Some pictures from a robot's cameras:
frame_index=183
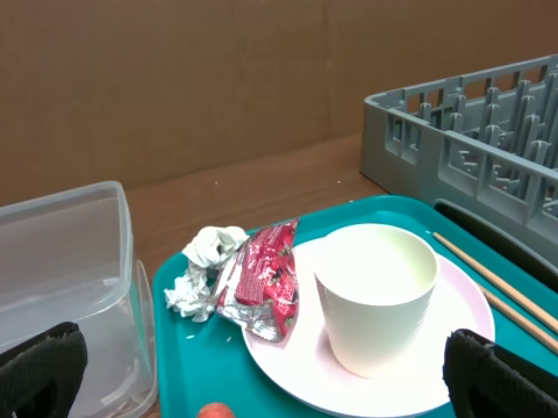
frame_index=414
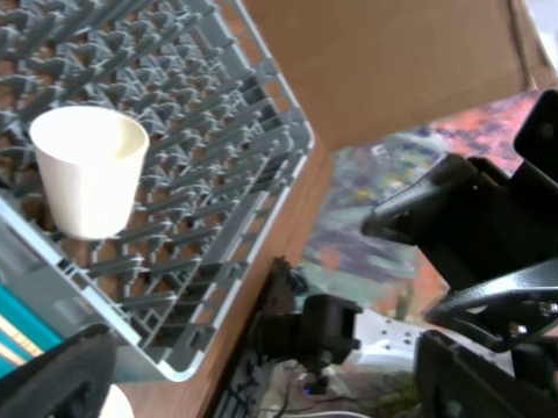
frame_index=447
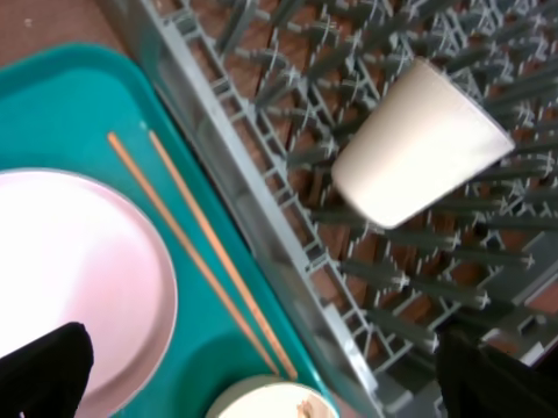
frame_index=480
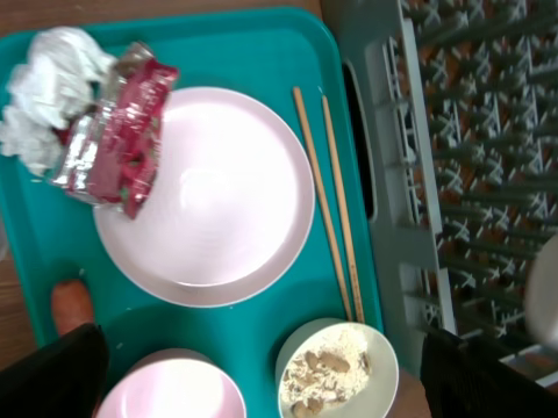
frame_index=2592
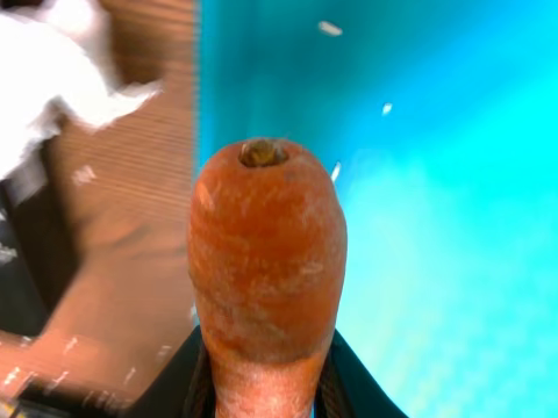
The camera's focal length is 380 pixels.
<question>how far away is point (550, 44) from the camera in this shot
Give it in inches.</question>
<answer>4.3</answer>
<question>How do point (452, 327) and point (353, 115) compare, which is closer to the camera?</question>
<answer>point (353, 115)</answer>
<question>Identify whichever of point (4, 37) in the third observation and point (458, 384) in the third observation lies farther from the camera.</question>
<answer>point (4, 37) in the third observation</answer>
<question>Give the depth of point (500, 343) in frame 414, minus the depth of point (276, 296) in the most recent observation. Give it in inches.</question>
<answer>5.4</answer>
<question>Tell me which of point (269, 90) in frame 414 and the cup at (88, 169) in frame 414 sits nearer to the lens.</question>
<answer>cup at (88, 169) in frame 414</answer>
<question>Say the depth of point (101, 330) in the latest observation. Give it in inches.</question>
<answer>10.0</answer>
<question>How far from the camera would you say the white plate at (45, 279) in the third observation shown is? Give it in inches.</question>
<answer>10.5</answer>
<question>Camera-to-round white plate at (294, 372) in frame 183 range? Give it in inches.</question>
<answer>10.5</answer>
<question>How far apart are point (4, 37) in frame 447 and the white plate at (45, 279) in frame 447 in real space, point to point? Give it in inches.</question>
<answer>7.0</answer>
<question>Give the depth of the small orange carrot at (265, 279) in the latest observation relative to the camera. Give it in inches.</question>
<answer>2.5</answer>
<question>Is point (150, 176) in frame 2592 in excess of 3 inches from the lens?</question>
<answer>Yes</answer>
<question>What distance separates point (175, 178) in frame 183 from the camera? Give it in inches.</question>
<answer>23.9</answer>
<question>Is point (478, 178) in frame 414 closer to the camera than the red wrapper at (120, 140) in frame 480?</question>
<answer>Yes</answer>
